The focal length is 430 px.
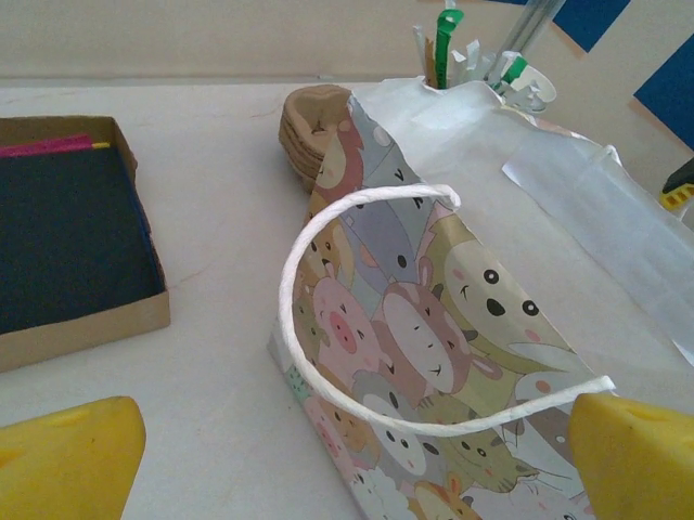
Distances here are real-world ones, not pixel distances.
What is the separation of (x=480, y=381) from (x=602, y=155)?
14.3 cm

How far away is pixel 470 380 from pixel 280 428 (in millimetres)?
225

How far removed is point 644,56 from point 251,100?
614 mm

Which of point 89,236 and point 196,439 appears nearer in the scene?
point 196,439

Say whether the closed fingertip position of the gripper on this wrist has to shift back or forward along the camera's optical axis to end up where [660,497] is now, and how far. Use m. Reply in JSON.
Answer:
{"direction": "back", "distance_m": 0.026}

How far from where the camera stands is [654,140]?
0.68m

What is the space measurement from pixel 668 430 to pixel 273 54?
2.193ft

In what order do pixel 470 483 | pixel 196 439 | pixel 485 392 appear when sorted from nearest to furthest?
pixel 485 392 → pixel 470 483 → pixel 196 439

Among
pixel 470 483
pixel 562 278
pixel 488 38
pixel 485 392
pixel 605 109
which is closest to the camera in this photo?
pixel 485 392

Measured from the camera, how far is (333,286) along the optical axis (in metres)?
0.24

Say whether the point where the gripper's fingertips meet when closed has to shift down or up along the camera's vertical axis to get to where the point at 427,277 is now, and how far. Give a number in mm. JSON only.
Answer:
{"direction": "up", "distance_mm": 27}

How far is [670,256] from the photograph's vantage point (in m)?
0.22

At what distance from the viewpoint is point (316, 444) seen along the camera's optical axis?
35.3 centimetres

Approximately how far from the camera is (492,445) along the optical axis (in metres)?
0.18

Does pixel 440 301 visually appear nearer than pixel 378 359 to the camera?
Yes

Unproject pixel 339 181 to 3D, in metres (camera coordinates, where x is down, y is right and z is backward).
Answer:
(-0.038, -0.004, -0.207)

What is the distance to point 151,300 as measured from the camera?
0.32 metres

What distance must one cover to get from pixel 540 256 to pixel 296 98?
315 millimetres

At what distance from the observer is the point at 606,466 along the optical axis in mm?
81

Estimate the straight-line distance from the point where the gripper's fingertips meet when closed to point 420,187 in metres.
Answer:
0.09

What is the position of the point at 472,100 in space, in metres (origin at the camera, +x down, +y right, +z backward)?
(-0.088, 0.069, -0.235)

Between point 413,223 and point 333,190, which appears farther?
point 333,190

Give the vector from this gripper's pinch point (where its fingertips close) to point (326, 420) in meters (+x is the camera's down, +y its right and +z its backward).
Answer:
(0.084, -0.017, -0.220)

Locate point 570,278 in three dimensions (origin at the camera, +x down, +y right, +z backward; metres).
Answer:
(0.012, 0.140, -0.266)

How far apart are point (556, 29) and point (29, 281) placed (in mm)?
883

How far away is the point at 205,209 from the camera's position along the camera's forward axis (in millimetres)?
452

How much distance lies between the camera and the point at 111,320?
12.38 inches
